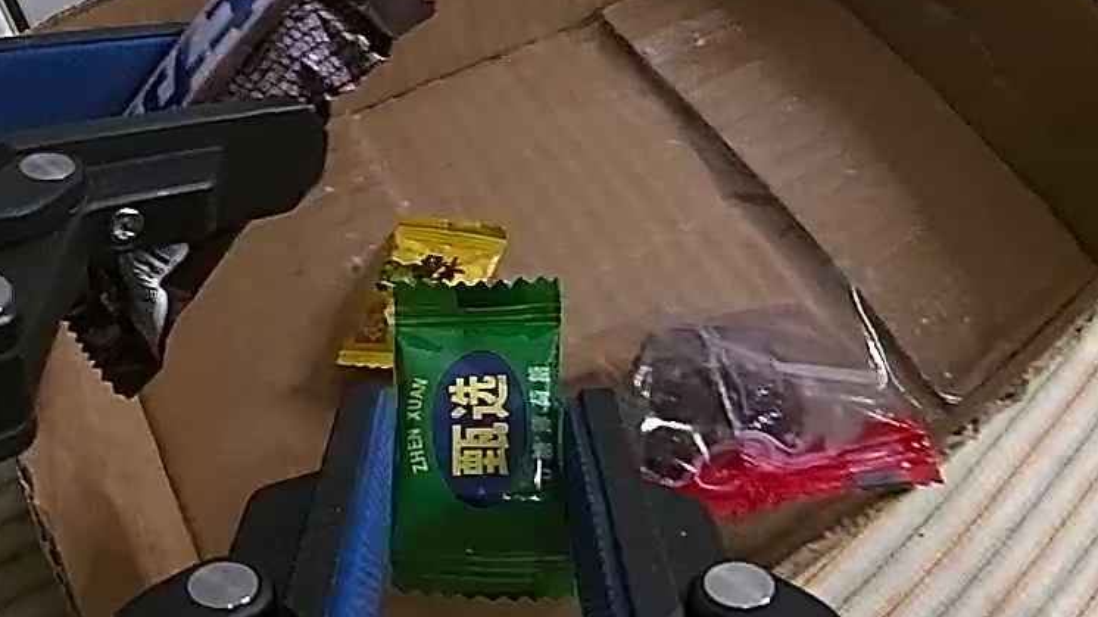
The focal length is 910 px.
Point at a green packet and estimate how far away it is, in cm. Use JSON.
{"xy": [476, 499], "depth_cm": 11.9}
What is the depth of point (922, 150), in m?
0.240
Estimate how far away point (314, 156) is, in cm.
14.0
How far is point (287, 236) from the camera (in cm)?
22.6
